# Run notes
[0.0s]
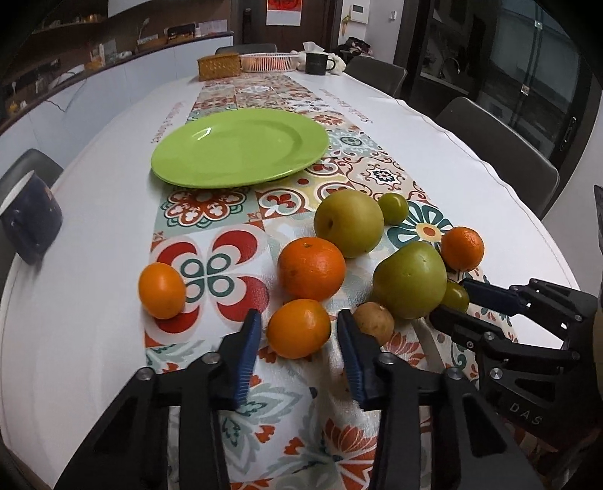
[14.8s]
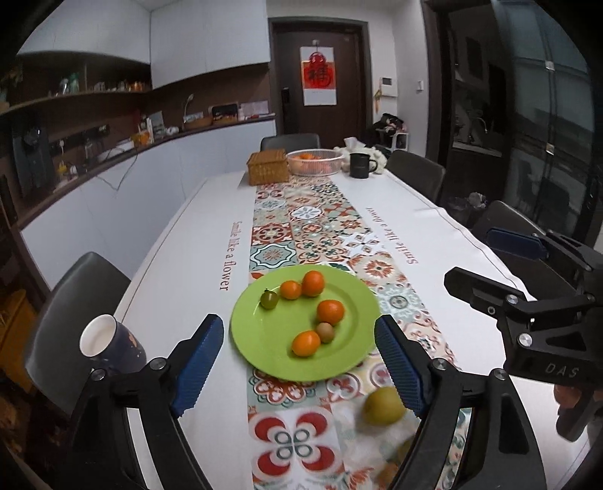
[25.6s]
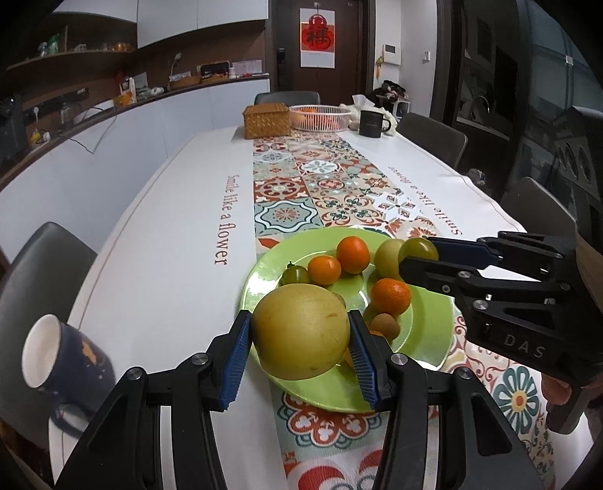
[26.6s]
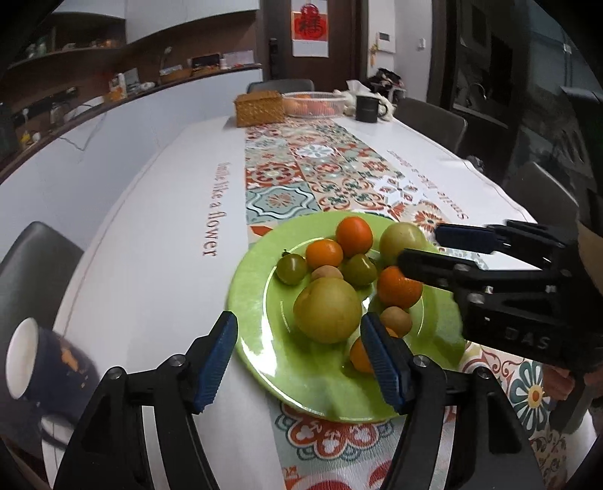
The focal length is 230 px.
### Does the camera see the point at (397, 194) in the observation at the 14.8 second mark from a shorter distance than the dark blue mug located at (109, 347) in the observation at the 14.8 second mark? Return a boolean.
false

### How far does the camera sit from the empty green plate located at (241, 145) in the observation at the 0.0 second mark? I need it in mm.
262mm

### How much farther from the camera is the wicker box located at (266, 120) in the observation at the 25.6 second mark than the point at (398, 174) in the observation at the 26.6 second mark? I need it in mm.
269mm

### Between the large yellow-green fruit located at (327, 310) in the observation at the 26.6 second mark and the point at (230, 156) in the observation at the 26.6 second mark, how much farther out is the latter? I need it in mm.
318mm

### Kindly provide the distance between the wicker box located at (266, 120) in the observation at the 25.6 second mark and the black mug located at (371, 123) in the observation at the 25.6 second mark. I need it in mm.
366mm

